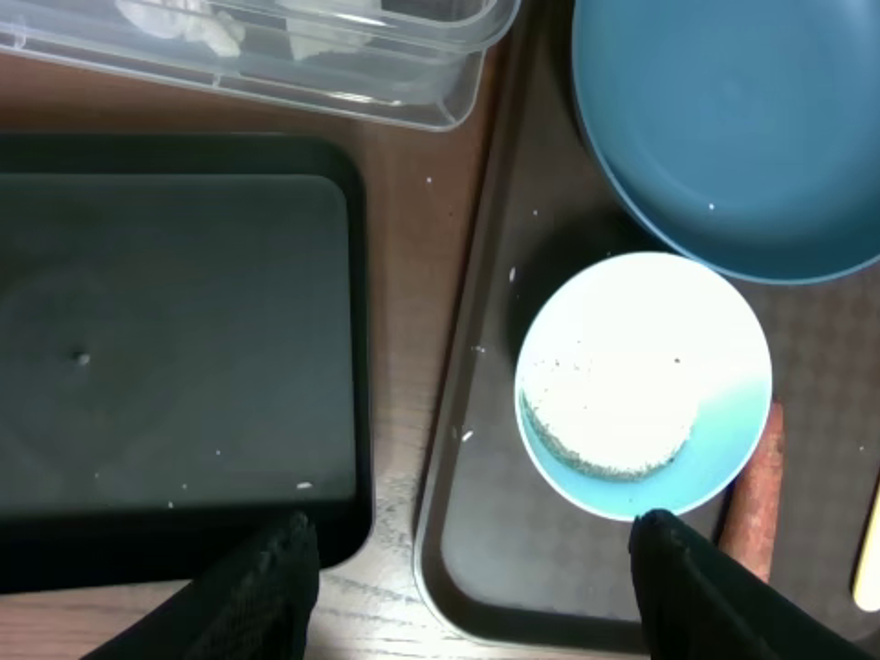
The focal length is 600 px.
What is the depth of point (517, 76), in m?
0.291
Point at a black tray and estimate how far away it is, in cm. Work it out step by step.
Pixel: (125, 272)
Edge pixels: (125, 136), (125, 582)
Size in the image = 582 − 136 = 446 px
Actual size ≈ 20.6 cm
Depth = focal length × actual size / size in the image = 600 × 20.6 / 446 = 27.7 cm
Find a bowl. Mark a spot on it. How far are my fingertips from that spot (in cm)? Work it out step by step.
Where the fingertips would meet: at (464, 542), depth ≈ 9.5 cm
Bowl: at (646, 305), depth ≈ 29.4 cm
Ahead = object depth − fingertip depth = 29.4 − 9.5 = 19.9 cm
Right of the fingertips ≈ 8.8 cm
Down from the fingertips ≈ -4.7 cm
Straight-line distance = √(ahead² + right² + down²) = √(19.9² + 8.8² + (-4.7)²) = 22.3 cm
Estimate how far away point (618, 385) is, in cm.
29.9
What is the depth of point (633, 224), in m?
0.304
